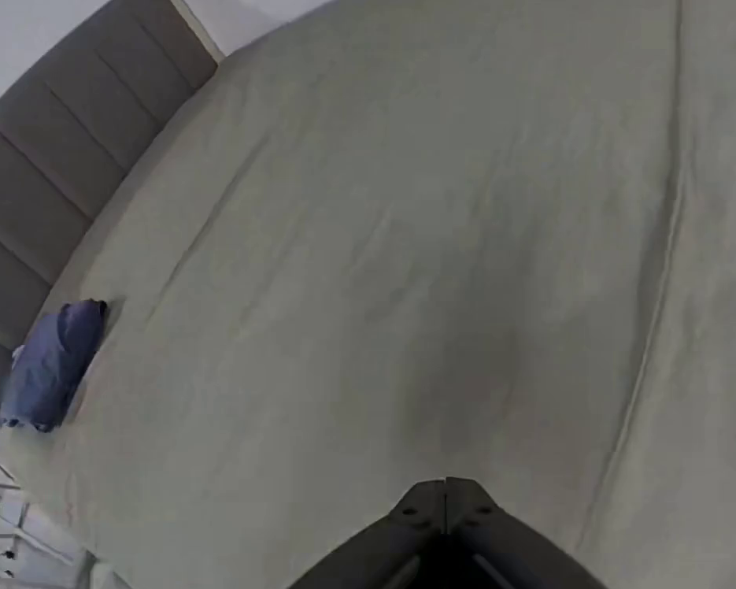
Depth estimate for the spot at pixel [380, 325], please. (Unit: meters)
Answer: 0.30 m
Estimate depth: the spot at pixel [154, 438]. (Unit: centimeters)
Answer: 35 cm
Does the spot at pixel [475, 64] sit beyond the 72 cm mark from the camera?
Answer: No
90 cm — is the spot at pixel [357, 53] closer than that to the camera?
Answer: Yes
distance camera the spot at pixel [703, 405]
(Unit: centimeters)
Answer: 17 cm
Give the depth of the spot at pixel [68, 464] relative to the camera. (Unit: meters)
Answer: 0.41 m
